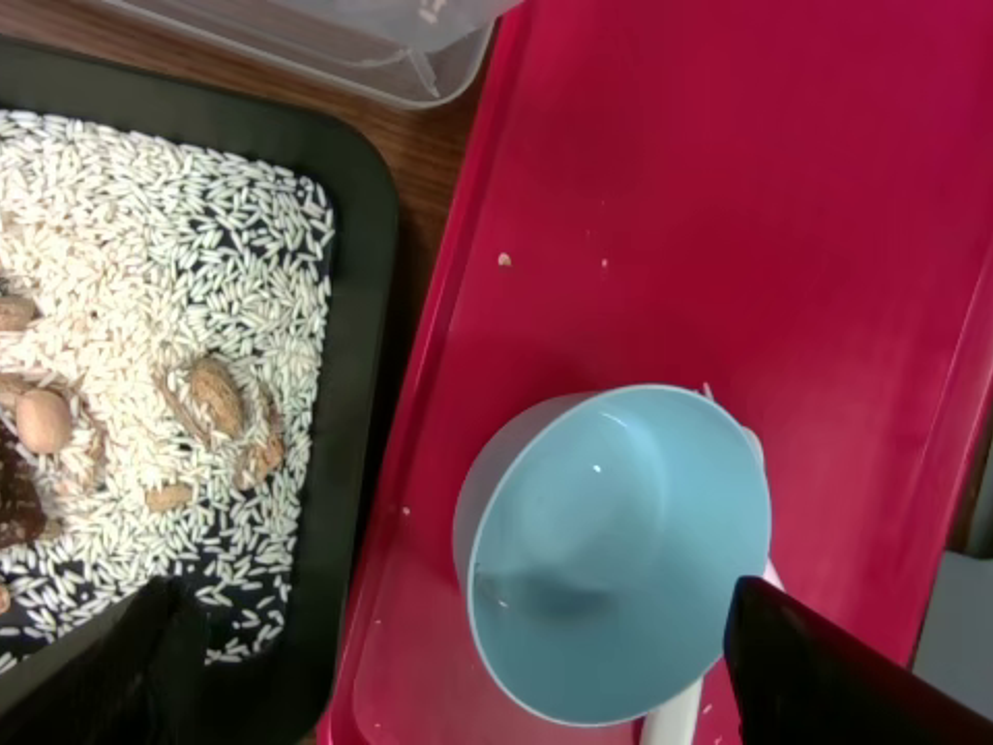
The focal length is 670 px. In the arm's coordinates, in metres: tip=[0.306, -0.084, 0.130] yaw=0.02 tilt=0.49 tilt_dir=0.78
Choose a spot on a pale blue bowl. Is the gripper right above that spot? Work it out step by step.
Pale blue bowl: pixel (611, 539)
Spot straight below the gripper: (314, 427)
Gap right in the image ≈ 0.117 m
Gap up in the image ≈ -0.053 m
Image right, in the arm's axes = (cos(yaw), sin(yaw)) = (cos(0.02), sin(0.02)) = (1.000, 0.020)
Image up, in the arm's axes = (-sin(yaw), cos(yaw)) = (-0.020, 1.000)
Move = gap right · image right + gap up · image up = 0.117 · (1.000, 0.020) + (-0.053) · (-0.020, 1.000) = (0.118, -0.051) m
Goal = tip + move = (0.306, -0.084) + (0.118, -0.051) = (0.424, -0.135) m
Length of the move = √(0.118² + (-0.051)²) = 0.129 m
Lined up (within 0.02 m)? 0.129 ≥ 0.02, so no
